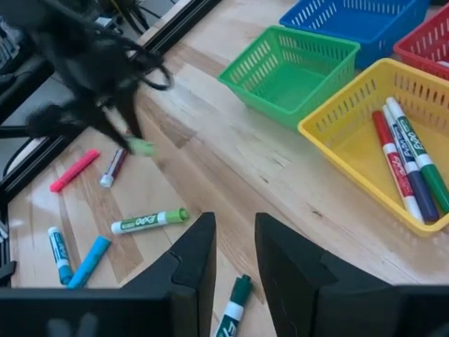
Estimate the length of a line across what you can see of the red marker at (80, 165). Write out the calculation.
Real span ~ 11.6 cm
Edges: (51, 191), (96, 151)
Span in the image = sqrt((96 - 51)**2 + (191 - 151)**2) = 60 px
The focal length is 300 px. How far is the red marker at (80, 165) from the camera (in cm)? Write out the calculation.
Depth = focal length * real span / span in the image = 300 * 11.6 / 60 = 58.0 cm
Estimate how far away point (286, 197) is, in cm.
33.8
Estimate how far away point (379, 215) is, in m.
0.279
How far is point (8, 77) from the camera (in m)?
0.962
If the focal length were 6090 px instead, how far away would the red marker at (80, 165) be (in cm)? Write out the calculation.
Depth = focal length * real span / span in the image = 6090 * 11.6 / 60 = 1177.4 cm
